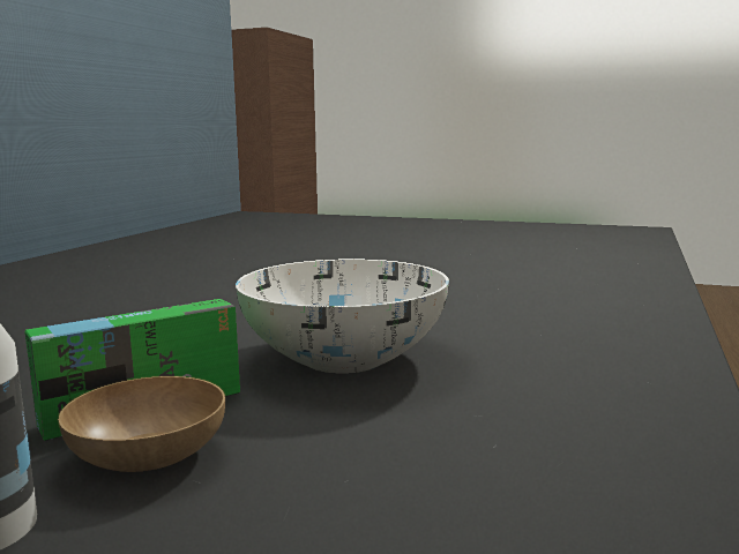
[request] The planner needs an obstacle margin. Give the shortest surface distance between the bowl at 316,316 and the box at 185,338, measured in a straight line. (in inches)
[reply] 0.6
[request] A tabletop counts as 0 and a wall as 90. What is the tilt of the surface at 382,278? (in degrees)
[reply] 74
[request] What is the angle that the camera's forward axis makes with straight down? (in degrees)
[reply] 77
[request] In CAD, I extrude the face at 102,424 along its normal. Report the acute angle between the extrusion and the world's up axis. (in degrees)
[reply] 45
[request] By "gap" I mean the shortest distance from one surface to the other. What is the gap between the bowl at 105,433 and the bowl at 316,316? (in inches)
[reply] 2.8
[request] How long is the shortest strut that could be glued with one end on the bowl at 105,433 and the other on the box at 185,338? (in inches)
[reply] 0.4
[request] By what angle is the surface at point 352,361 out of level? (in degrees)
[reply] 40
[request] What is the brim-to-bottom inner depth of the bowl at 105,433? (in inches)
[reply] 1.1
